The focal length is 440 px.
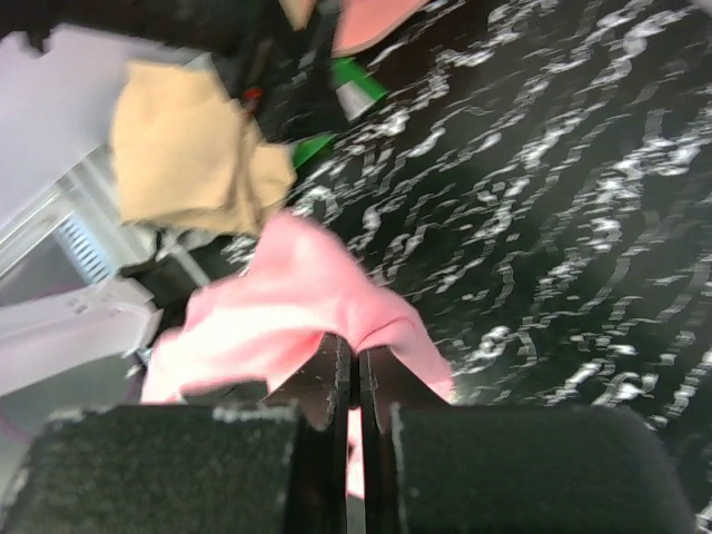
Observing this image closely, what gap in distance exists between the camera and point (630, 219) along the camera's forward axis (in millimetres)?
537

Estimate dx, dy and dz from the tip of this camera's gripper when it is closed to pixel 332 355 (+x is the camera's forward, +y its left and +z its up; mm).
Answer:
(-42, 5, -1)

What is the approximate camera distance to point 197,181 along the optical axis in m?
0.526

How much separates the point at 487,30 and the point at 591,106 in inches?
7.00

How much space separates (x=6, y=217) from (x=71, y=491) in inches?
30.54

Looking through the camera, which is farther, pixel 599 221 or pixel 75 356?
pixel 599 221

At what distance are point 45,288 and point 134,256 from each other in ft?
0.464

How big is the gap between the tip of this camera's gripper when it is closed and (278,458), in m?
0.115

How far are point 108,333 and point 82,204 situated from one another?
0.336 meters

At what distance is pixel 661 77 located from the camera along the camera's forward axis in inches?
22.25

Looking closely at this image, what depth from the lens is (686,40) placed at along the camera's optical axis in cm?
57.0

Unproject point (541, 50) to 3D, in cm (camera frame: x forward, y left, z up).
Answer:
(59.1, -24.8, 30.3)

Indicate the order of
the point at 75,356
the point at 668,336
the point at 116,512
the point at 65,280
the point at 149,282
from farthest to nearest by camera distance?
1. the point at 65,280
2. the point at 668,336
3. the point at 149,282
4. the point at 75,356
5. the point at 116,512

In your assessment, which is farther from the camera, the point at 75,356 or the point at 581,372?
the point at 581,372

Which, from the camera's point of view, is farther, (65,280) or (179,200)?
(65,280)

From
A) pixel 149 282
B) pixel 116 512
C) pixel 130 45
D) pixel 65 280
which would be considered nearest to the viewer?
pixel 116 512

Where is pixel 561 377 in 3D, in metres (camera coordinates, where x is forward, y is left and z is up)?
(0.514, -0.238, -0.126)

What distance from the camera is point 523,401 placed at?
51.4 cm

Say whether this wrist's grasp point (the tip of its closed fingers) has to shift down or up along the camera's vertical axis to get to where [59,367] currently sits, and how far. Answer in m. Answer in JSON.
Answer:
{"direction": "down", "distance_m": 0.060}

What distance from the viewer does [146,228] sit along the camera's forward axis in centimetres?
60.5

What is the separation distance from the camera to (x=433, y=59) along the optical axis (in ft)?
1.992

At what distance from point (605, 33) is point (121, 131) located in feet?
2.184

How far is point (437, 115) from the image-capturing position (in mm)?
591

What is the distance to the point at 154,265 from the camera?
0.469 metres

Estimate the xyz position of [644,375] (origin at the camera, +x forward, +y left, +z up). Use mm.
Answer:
(503, -332, -121)

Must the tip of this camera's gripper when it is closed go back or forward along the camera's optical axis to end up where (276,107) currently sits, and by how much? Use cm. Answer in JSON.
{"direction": "forward", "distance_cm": 13.3}

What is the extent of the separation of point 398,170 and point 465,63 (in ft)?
0.593
